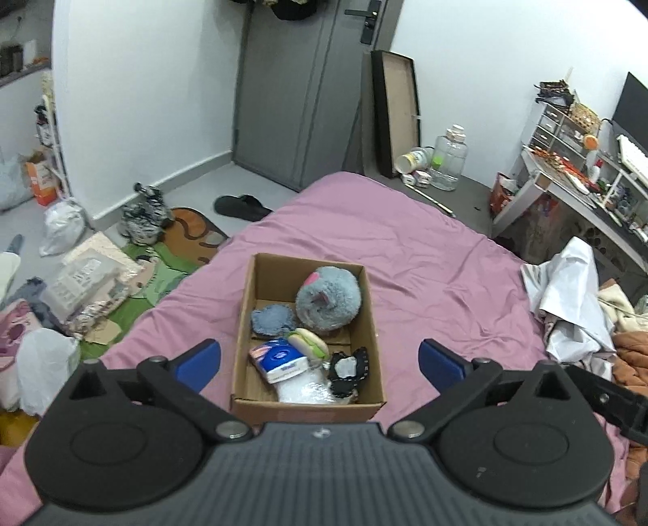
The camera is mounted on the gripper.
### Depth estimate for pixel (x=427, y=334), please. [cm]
45.1 cm.

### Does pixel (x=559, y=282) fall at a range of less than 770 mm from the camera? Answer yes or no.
Yes.

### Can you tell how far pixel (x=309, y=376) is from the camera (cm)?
34.6 cm.

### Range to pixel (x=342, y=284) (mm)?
366 mm.

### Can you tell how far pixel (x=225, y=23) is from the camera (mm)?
1025 mm.

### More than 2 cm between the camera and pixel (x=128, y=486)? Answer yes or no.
Yes.

